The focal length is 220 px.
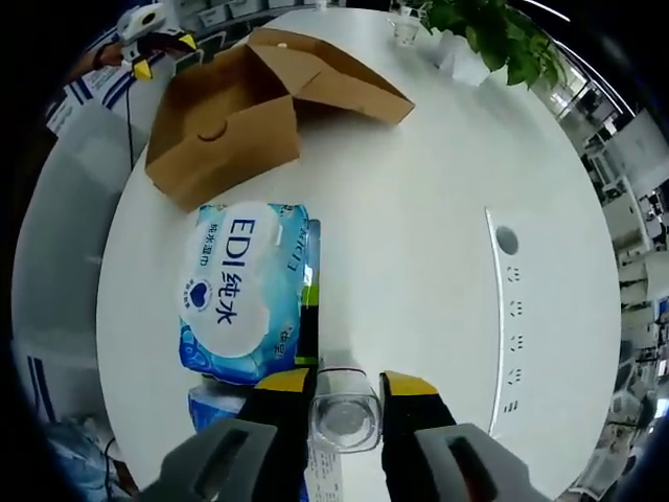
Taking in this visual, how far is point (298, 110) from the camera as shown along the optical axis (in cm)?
25.3

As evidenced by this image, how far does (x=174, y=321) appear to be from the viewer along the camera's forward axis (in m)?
0.178

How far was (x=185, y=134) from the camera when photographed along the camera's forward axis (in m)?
0.235

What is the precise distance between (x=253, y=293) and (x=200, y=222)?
0.078m

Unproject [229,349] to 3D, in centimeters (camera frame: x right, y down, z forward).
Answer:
(-7.2, 4.9, 11.6)

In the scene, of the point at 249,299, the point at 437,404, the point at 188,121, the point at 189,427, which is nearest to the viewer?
the point at 437,404

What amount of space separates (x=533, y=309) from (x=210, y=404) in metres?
0.361

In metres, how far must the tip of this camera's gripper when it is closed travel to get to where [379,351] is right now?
0.067

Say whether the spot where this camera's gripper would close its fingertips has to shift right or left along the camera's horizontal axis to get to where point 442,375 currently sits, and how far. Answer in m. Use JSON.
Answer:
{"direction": "right", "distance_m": 0.084}

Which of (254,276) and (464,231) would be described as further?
(464,231)

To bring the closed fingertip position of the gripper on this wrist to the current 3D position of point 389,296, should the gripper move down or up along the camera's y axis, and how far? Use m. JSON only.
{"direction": "up", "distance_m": 0.031}

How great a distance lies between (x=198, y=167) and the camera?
161 mm

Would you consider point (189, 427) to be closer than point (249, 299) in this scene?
No

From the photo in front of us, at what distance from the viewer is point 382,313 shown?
0.198 meters

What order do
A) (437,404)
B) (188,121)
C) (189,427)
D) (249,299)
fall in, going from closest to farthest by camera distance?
(437,404)
(249,299)
(189,427)
(188,121)

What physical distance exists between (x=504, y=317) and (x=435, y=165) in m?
0.204

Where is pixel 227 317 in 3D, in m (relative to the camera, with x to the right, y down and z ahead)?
(-0.074, 0.029, 0.121)

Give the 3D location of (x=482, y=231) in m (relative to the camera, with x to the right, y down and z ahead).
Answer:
(0.163, -0.046, 0.227)

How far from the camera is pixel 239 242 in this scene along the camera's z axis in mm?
137

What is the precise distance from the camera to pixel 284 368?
148mm

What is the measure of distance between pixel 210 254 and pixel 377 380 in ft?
0.567

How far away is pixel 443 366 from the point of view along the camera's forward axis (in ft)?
0.619

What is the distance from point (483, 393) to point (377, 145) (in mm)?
320

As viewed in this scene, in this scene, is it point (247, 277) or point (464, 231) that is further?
point (464, 231)

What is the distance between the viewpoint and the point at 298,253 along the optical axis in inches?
6.51

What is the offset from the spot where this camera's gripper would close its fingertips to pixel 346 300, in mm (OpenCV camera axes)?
(-11, -28, 70)

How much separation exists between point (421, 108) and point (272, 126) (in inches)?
10.14
